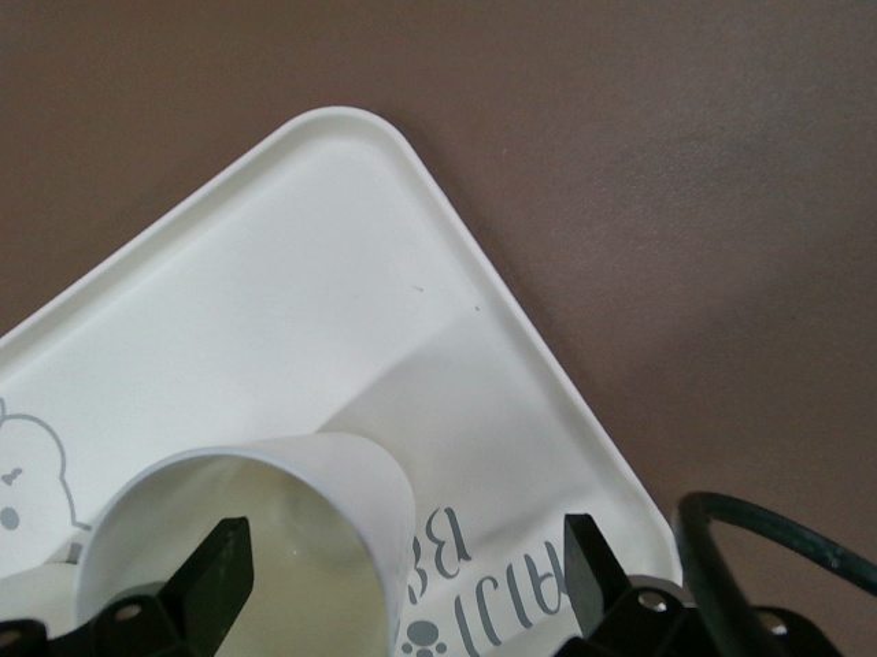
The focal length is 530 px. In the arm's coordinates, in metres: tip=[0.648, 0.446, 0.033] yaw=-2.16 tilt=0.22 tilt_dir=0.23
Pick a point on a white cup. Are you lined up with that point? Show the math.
White cup: pixel (330, 578)
Where the gripper would land: (406, 523)
Error right in the picture ~ -0.034 m
Error up in the picture ~ -0.029 m
Picture right, in the arm's axes = (cos(yaw), sin(yaw)) = (cos(-2.16), sin(-2.16)) = (-0.556, -0.831)
Picture up, in the arm's axes = (-sin(yaw), cos(yaw)) = (0.831, -0.556)
Move = error right * picture right + error up * picture up = -0.034 * (-0.556, -0.831) + (-0.029) * (0.831, -0.556) = (-0.005, 0.044) m
Goal = tip + move = (0.648, 0.446) + (-0.005, 0.044) = (0.643, 0.490) m
Length of the move = sqrt((-0.005)**2 + 0.044**2) = 0.044 m
Lined up (within 0.02 m)? 0.044 >= 0.02, so no
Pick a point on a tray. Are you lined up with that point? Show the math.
Tray: pixel (315, 293)
Where the gripper would land: (406, 523)
Error right in the picture ~ -0.041 m
Error up in the picture ~ 0.076 m
Picture right, in the arm's axes = (cos(yaw), sin(yaw)) = (cos(-2.16), sin(-2.16)) = (-0.556, -0.831)
Picture up, in the arm's axes = (-sin(yaw), cos(yaw)) = (0.831, -0.556)
Move = error right * picture right + error up * picture up = -0.041 * (-0.556, -0.831) + 0.076 * (0.831, -0.556) = (0.086, -0.008) m
Goal = tip + move = (0.648, 0.446) + (0.086, -0.008) = (0.734, 0.438) m
Length of the move = sqrt(0.086**2 + (-0.008)**2) = 0.086 m
Lined up (within 0.02 m)? 0.086 >= 0.02, so no
